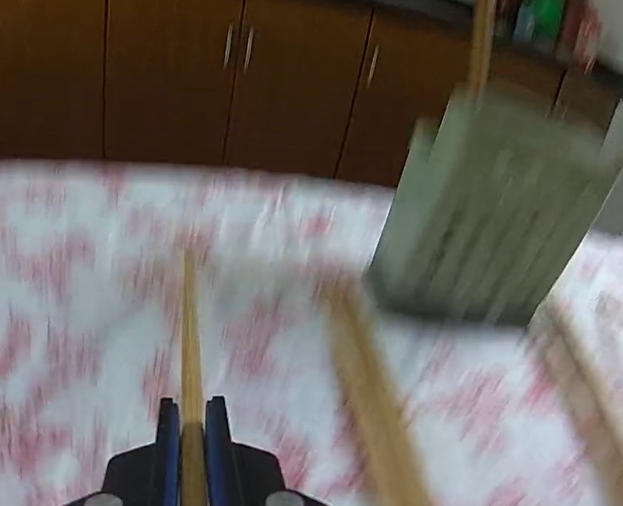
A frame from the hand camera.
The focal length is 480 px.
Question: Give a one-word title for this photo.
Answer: Chopsticks

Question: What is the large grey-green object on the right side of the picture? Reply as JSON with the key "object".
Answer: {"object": "slotted utensil holder"}

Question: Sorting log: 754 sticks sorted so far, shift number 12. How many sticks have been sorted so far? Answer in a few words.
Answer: 754 sticks

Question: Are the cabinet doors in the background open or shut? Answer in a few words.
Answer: They are shut.

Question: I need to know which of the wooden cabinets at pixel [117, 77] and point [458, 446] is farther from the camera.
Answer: wooden cabinets at pixel [117, 77]

